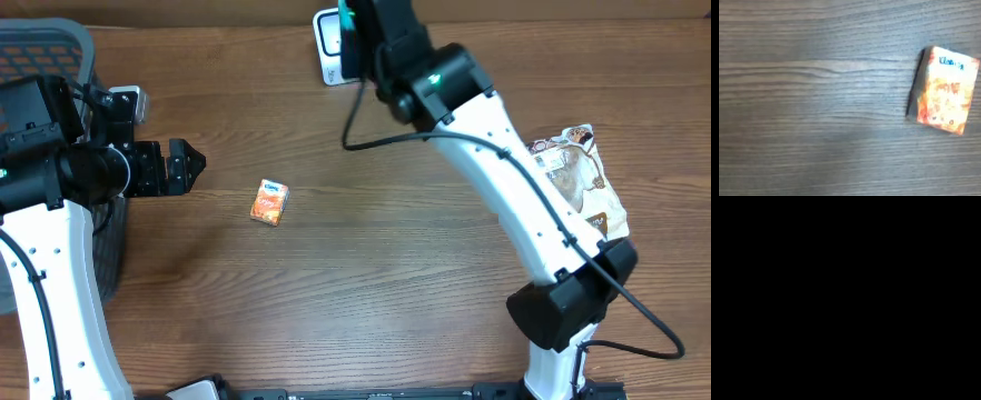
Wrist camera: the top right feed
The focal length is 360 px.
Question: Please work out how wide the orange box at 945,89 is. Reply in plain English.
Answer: I'd estimate 5.9 cm.

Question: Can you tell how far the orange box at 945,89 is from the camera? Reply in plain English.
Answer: Close to 33.5 cm.

